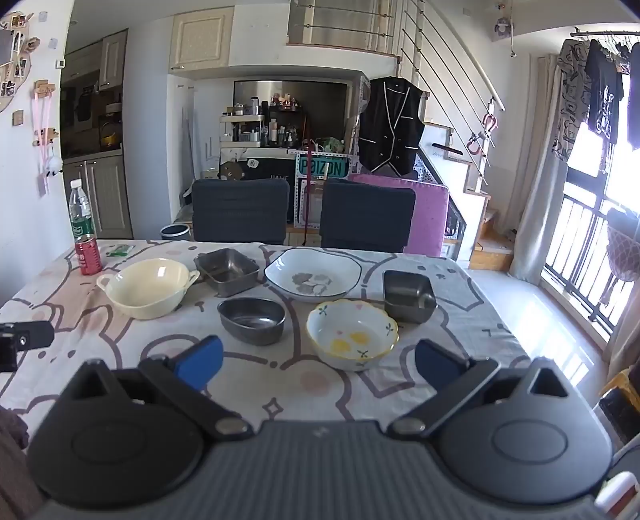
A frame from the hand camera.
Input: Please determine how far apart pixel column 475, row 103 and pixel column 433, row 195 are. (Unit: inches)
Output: 34.7 in.
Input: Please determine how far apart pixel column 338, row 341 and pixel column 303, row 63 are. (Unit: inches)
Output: 76.6 in.
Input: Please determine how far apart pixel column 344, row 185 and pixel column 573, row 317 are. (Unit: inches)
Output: 89.0 in.
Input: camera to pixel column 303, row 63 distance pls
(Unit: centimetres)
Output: 168.4 cm.
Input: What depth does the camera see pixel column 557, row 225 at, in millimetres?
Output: 2164 mm.
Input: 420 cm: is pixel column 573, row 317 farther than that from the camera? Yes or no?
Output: No.
